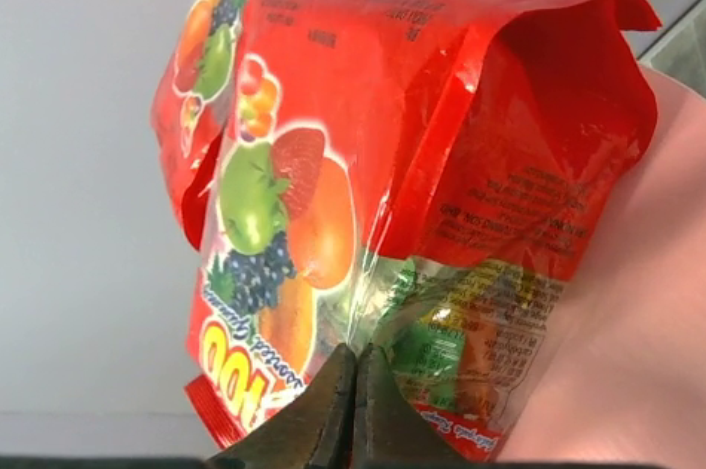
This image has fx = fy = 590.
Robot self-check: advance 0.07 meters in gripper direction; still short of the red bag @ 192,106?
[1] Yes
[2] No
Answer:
1
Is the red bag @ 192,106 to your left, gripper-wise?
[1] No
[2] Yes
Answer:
2
